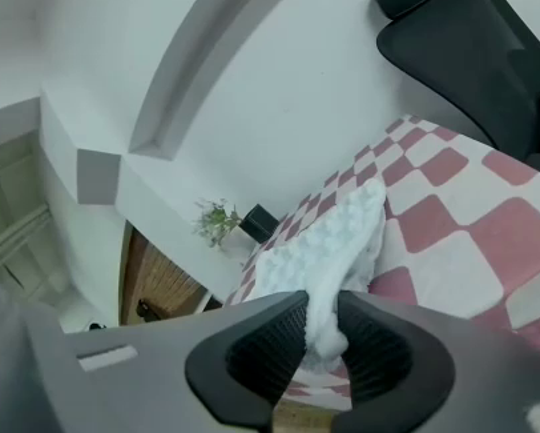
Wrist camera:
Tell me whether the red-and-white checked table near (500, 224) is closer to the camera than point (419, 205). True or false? True
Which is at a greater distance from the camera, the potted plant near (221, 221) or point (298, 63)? The potted plant near (221, 221) is more distant.
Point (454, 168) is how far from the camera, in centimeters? The camera is 19.3 centimeters from point (454, 168).
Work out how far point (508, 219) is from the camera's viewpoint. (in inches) Depth: 3.9 inches.
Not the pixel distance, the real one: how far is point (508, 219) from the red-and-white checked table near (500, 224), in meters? Estimated: 0.009 meters.
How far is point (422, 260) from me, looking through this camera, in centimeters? Roughly 17.0 centimeters.
